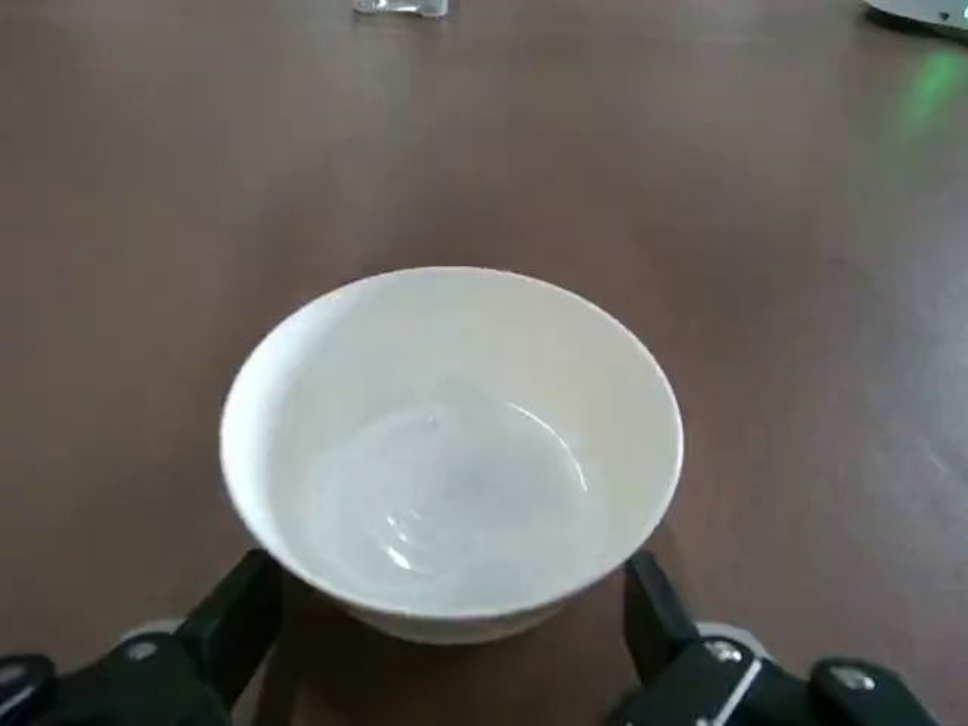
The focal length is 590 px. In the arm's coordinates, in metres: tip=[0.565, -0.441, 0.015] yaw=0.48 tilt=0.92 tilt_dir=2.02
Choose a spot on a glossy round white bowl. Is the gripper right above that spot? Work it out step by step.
Glossy round white bowl: at (451, 439)
Spot straight below the gripper: (456, 583)
Offset right in the image ~ -0.004 m
Offset up in the image ~ 0.048 m
Image right, in the arm's axes = (cos(yaw), sin(yaw)) = (cos(0.48), sin(0.48)) = (0.887, 0.462)
Image up, in the arm's axes = (-sin(yaw), cos(yaw)) = (-0.462, 0.887)
Move = offset right * image right + offset up * image up = -0.004 * (0.887, 0.462) + 0.048 * (-0.462, 0.887) = (-0.026, 0.041) m
Target = tip + move = (0.565, -0.441) + (-0.026, 0.041) = (0.539, -0.400) m
Distance to move = sqrt((-0.026)**2 + 0.041**2) = 0.049 m
Lined up (within 0.02 m)? 0.049 >= 0.02, so no
